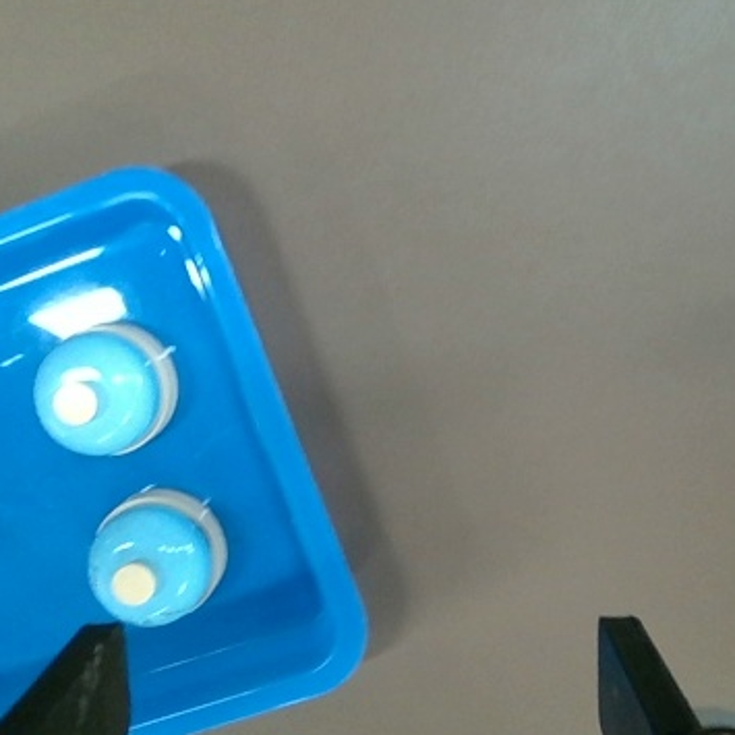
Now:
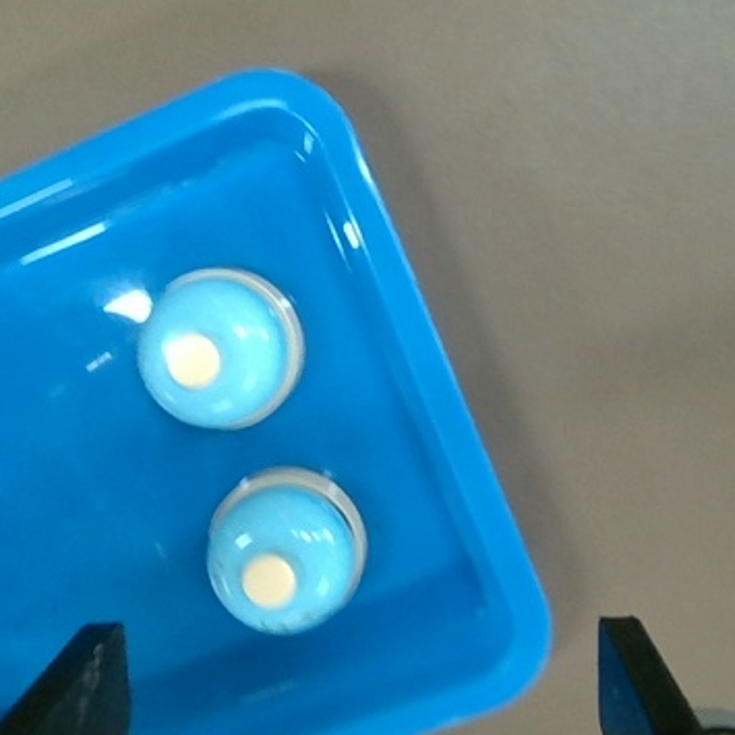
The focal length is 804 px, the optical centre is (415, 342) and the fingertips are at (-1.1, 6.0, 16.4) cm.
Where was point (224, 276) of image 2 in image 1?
[110, 331]
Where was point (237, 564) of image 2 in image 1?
[110, 570]
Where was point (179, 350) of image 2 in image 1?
[63, 395]
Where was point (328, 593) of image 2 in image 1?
[185, 595]
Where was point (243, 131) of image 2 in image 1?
[126, 213]
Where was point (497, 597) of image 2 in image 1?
[325, 605]
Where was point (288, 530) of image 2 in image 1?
[153, 543]
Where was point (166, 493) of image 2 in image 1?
[58, 506]
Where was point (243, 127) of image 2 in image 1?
[125, 211]
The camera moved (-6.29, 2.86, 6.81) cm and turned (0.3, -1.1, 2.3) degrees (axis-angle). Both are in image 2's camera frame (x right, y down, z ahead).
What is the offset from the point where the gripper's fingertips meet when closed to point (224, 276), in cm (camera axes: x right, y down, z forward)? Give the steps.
Same point in image 1: (110, 331)
Lens distortion: small
Corrected for the turn = (110, 331) rotated by (-0.3, 1.1, -2.3) degrees = (127, 347)
Parallax in x = 127 − 224 = -97 px
Pixels from centre = 127 − 415 = -288 px
Depth = (focal length × move right − pixels from centre × move ahead) ÷ parallax = (804 × (-6.29) − (-288) × 6.81) ÷ (-97) = (-5057.16 − (-1961.28)) ÷ (-97) = -3095.88 ÷ (-97) = 31.9 cm
Right of the camera = (x − centre x) × depth ÷ focal length = (224 − 415) × 31.9 ÷ 804 = -7.6 cm
Down from the camera = (y − centre y) × depth ÷ focal length = (276 − 342) × 31.9 ÷ 804 = -2.6 cm
From the fingertips = (right, down, depth) − fingertips = (-7.6, -2.6, 31.9) − (-1.1, 6.0, 16.4) = (-6.5, -8.6, 15.5) cm
Is that point where the fingertips would close? no
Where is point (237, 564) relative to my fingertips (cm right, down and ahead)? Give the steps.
Same point in image 1: (110, 570)
Lens distortion: small
Corrected for the turn = (110, 570) rotated by (-0.3, 1.1, -2.3) degrees = (136, 585)
Parallax in x = 136 − 237 = -101 px
Pixels from centre = 136 − 415 = -279 px
Depth = (focal length × move right − pixels from centre × move ahead) ÷ parallax = (804 × (-6.29) − (-279) × 6.81) ÷ (-101) = (-5057.16 − (-1899.99)) ÷ (-101) = -3157.17 ÷ (-101) = 31.3 cm
Right of the camera = (x − centre x) × depth ÷ focal length = (237 − 415) × 31.3 ÷ 804 = -6.9 cm
Down from the camera = (y − centre y) × depth ÷ focal length = (564 − 342) × 31.3 ÷ 804 = 8.6 cm
From the fingertips = (right, down, depth) − fingertips = (-6.9, 8.6, 31.3) − (-1.1, 6.0, 16.4) = (-5.8, 2.6, 14.9) cm
Is that point where the fingertips would close? no
